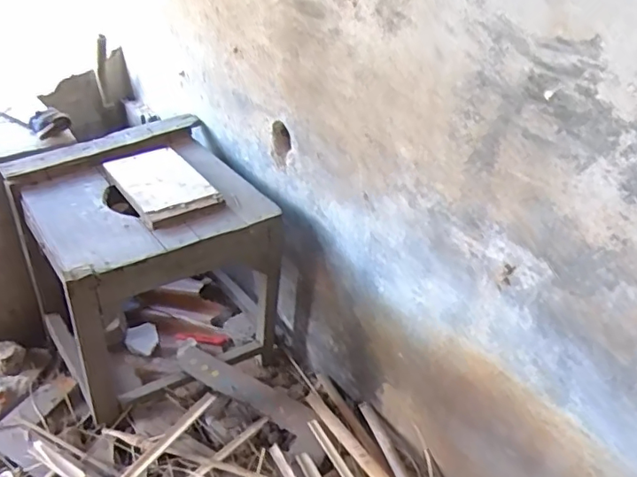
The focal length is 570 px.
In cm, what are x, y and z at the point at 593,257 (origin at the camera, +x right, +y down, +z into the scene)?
(32.2, 2.2, 70.1)

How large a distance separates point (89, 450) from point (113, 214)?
0.487 meters

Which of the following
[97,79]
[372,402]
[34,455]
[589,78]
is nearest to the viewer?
[589,78]

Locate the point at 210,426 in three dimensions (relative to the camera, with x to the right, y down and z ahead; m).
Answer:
(-0.225, 0.390, 1.169)

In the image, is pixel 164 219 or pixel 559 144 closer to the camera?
pixel 559 144

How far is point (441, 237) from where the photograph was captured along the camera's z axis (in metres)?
0.897

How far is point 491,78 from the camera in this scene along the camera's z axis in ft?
2.396

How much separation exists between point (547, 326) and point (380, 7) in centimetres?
51.4

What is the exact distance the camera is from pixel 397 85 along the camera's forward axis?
2.862 feet

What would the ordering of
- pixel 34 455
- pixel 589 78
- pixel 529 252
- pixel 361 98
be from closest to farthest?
pixel 589 78 < pixel 529 252 < pixel 361 98 < pixel 34 455

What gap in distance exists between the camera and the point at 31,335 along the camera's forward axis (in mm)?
1431

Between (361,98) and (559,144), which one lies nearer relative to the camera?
(559,144)

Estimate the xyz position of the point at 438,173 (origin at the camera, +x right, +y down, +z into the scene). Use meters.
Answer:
(0.175, -0.097, 0.857)

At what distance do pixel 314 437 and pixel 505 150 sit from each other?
2.333ft

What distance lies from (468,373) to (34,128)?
3.456 ft

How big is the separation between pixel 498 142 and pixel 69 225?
2.590 feet

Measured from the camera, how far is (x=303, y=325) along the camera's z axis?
136.5 cm

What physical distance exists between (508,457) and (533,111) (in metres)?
0.612

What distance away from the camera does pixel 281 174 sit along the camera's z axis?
1.172m

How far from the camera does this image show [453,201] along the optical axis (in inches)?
33.74

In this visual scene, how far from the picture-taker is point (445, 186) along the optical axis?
856 mm

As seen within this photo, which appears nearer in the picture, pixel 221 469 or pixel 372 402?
pixel 221 469

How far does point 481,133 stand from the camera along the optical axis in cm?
77.4
